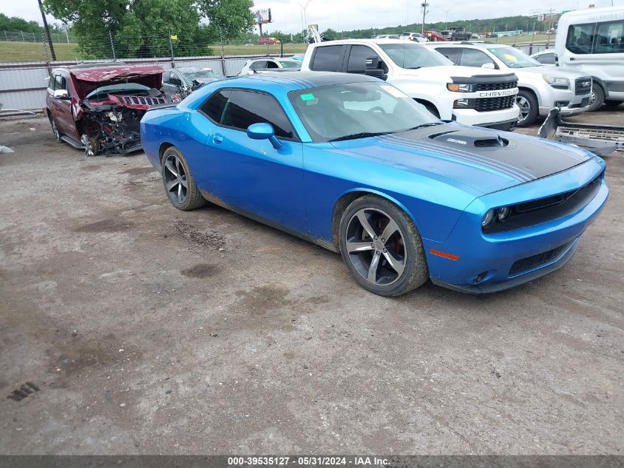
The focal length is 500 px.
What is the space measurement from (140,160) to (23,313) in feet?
20.1

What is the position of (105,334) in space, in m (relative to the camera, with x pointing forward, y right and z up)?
(3.41, -1.41, -0.69)

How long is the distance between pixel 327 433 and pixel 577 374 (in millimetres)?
1468

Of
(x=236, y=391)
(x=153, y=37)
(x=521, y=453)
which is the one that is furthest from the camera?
(x=153, y=37)

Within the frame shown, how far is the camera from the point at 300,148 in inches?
164

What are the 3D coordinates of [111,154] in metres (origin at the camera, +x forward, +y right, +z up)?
(10.03, -4.02, 1.58)

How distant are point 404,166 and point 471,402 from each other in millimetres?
1652

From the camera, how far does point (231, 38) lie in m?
42.5

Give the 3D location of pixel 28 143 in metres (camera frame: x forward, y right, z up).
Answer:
(11.95, -6.76, 2.15)

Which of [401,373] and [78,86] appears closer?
[401,373]

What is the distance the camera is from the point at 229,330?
341 centimetres

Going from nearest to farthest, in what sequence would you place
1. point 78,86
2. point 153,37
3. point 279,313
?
point 279,313
point 78,86
point 153,37

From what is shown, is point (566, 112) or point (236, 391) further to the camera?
point (566, 112)

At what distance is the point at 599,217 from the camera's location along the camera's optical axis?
537 centimetres

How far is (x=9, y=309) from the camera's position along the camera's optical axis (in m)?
3.82

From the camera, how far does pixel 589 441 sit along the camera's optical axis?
2331 millimetres

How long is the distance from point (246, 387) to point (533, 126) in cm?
1049

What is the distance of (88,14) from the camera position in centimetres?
3148

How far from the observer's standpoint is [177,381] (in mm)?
2891

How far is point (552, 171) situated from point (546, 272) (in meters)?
0.72

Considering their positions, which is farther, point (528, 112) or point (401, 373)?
point (528, 112)

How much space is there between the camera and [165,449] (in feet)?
7.86

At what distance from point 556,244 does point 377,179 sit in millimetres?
1284
